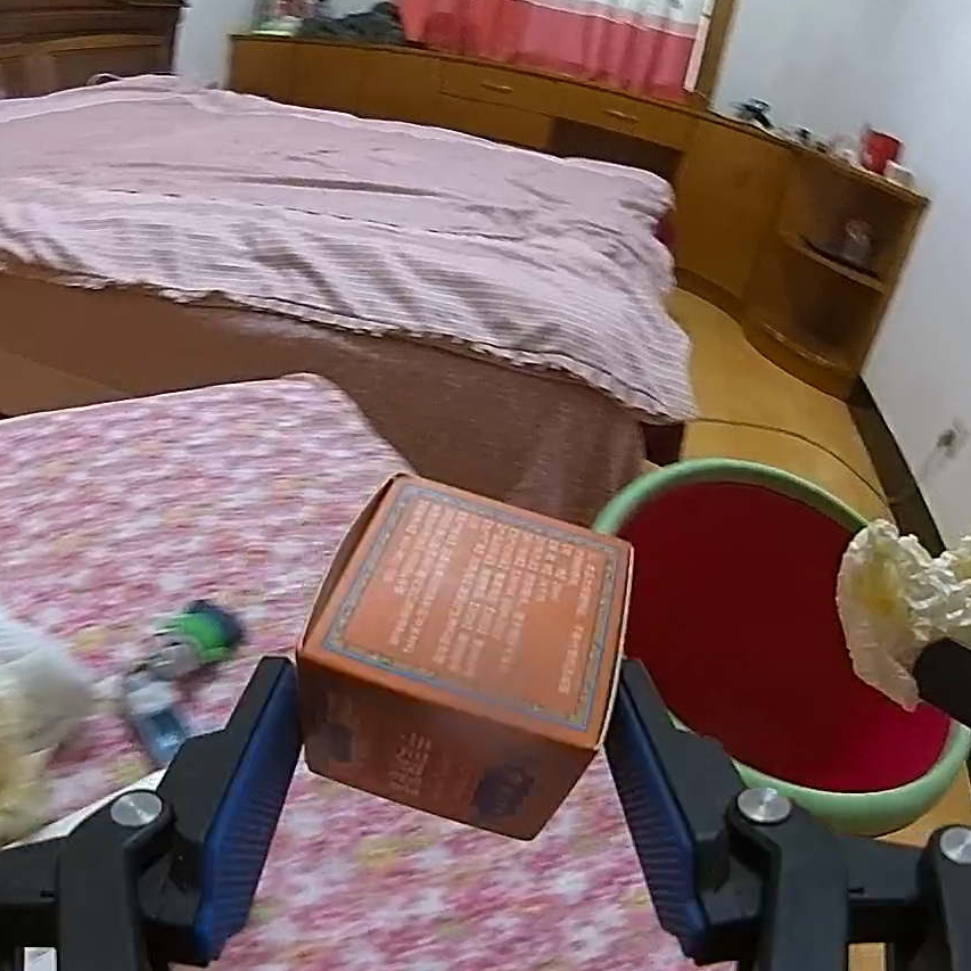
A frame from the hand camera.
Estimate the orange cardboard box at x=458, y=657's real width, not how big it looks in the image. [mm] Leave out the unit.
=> 48
